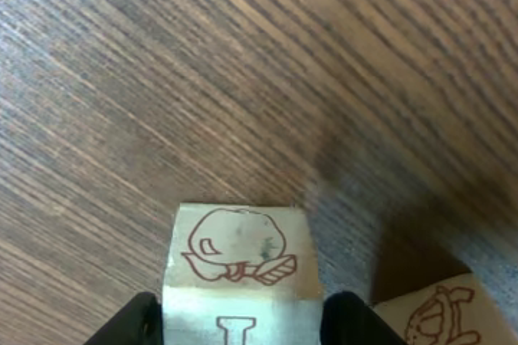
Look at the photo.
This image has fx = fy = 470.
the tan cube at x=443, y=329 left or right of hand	Right
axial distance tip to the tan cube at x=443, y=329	10mm
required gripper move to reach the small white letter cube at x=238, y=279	2mm to the left, 11mm up, 1mm back
